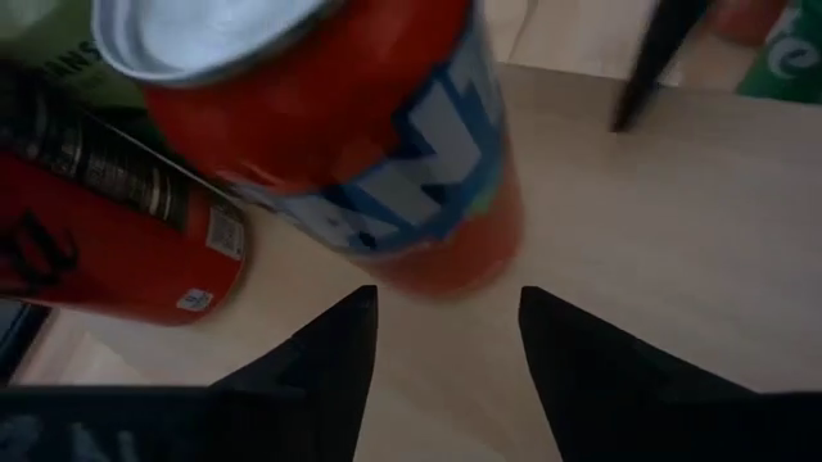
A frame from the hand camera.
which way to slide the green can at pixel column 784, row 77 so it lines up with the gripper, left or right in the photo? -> left
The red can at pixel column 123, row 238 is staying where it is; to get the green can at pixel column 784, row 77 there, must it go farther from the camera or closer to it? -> closer
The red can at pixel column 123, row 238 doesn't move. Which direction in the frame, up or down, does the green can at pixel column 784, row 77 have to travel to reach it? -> down
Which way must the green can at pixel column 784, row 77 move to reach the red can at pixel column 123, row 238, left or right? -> left
